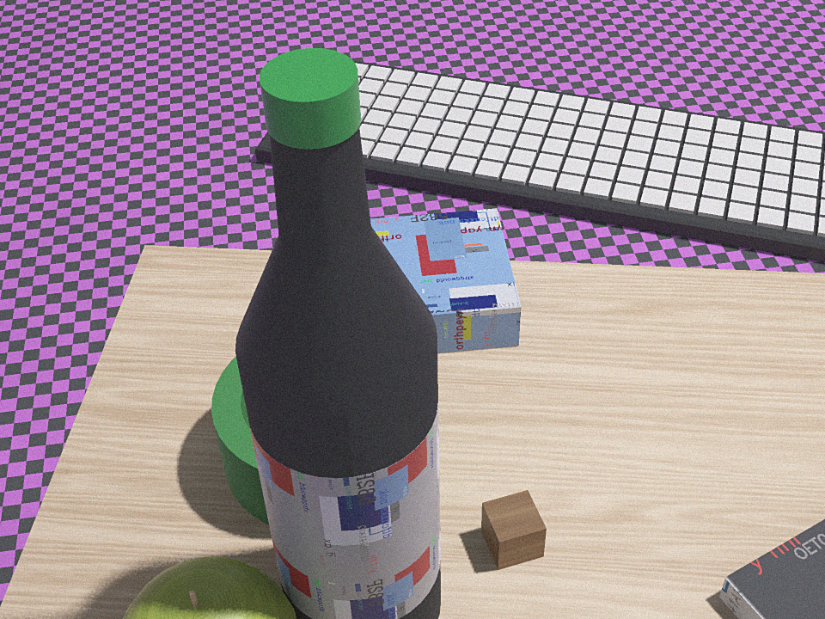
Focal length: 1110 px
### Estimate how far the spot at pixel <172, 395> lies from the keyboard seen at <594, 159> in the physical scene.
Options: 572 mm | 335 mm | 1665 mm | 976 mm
335 mm

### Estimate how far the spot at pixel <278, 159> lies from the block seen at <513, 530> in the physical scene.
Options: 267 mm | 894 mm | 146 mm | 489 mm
267 mm

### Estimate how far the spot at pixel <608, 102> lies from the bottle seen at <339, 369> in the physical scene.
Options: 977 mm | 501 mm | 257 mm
501 mm

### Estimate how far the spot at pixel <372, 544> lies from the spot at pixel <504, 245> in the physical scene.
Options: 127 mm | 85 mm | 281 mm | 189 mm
281 mm

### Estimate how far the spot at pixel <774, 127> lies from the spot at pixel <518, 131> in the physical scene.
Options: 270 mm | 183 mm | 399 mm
183 mm

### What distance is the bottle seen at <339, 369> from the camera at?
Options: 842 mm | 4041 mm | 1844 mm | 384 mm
384 mm

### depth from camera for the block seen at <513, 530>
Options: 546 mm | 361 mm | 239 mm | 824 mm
546 mm

